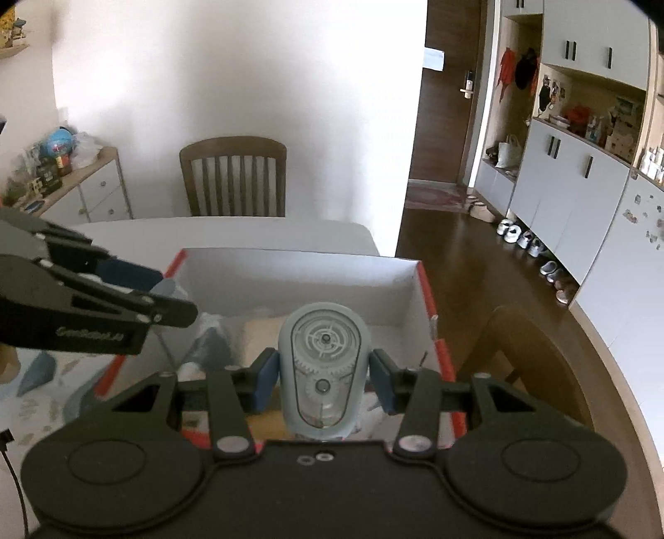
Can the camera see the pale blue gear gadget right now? Yep
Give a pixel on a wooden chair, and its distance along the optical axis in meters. column 233, row 176, 1.20 m
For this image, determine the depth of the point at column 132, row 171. Its depth is about 1.15 m.
